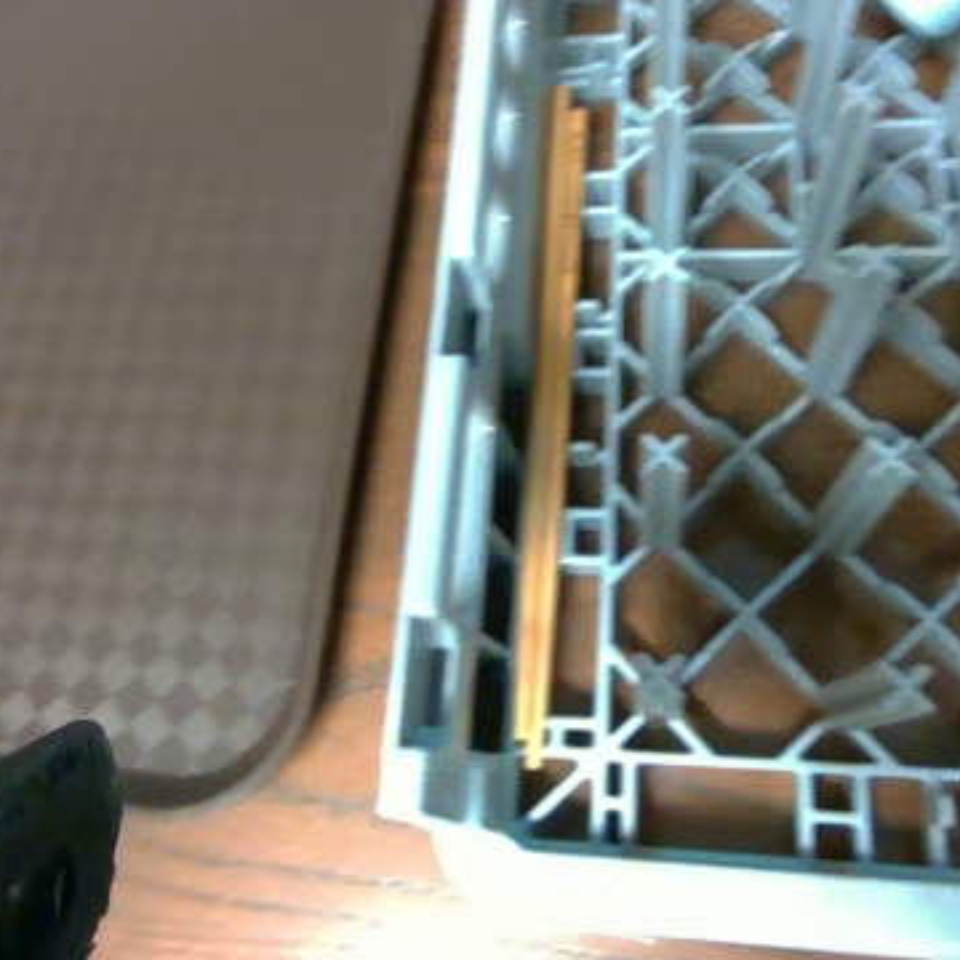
Give the distance from the end effector fingertips to the chopsticks. Reply in plain English.
=> Distance is 0.209 m.
